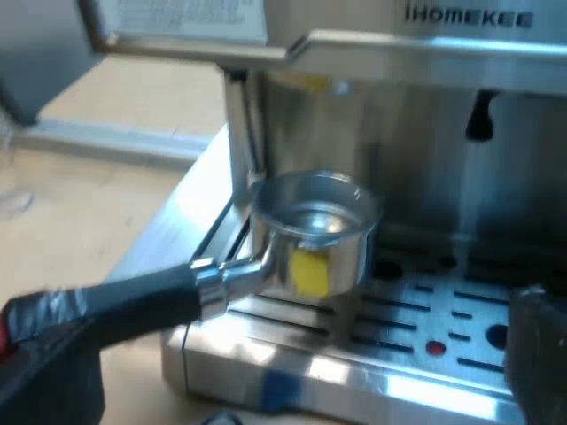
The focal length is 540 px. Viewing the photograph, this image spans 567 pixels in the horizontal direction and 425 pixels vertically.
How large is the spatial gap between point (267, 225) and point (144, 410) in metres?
0.19

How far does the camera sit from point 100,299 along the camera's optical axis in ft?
0.70

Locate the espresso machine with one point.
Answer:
(461,115)

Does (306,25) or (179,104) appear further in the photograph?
(179,104)

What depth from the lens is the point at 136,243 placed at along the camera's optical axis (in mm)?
401

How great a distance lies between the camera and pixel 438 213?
366 mm

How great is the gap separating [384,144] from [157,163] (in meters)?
0.28

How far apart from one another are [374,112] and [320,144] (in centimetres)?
4.4

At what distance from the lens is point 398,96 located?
1.054 ft

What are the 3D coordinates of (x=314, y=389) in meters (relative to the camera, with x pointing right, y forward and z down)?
(0.013, 0.309, 0.095)

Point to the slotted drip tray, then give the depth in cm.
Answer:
[425, 350], 30.6 cm

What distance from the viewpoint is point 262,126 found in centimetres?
36.6

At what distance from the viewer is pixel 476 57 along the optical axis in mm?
183

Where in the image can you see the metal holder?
(314, 226)

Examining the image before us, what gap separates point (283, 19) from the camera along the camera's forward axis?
0.20 m

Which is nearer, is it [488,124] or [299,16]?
[299,16]

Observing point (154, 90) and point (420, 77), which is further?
point (154, 90)

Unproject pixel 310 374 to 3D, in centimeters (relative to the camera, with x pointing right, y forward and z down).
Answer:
(1.1, 30.5, 8.6)

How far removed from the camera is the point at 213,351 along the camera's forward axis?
32.2 centimetres
